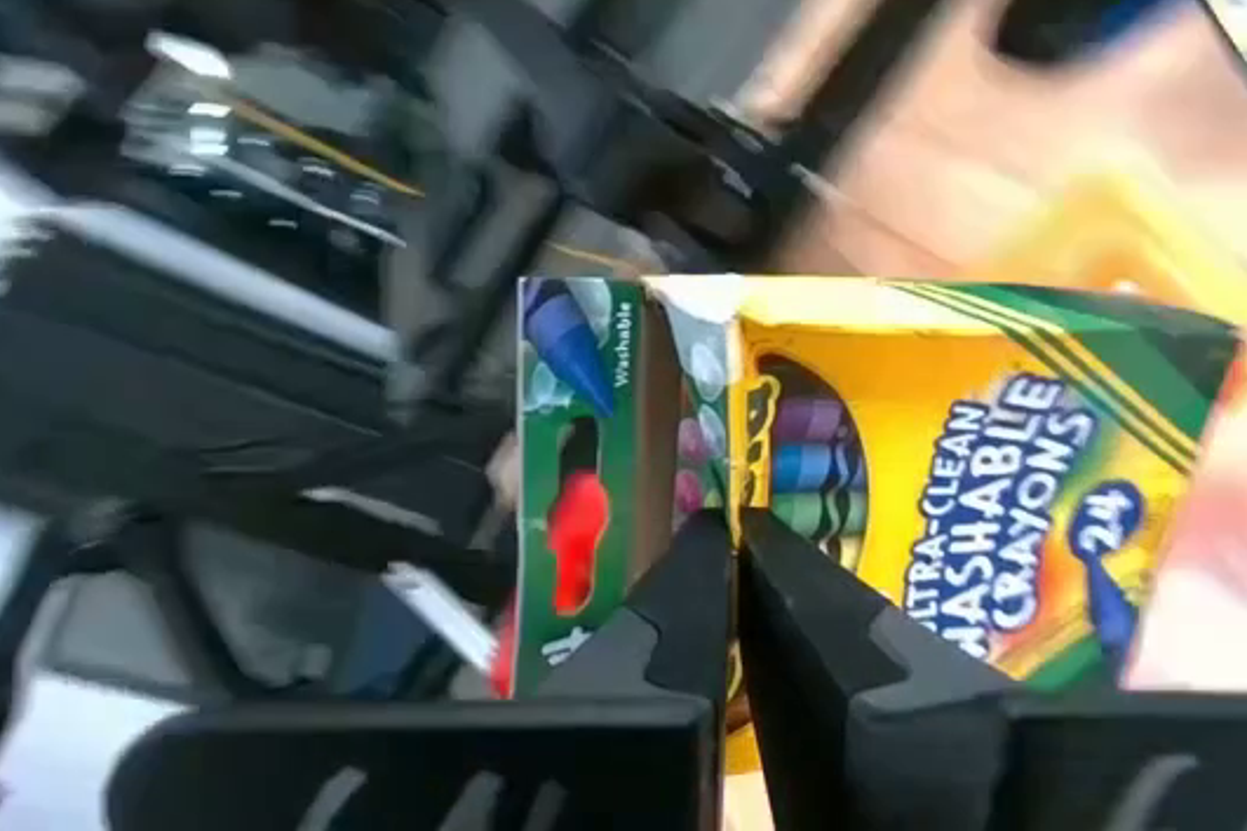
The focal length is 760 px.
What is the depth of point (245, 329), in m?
2.885
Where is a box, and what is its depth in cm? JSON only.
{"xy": [992, 407], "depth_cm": 12.0}
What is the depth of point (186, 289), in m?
2.841
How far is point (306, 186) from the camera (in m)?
3.245
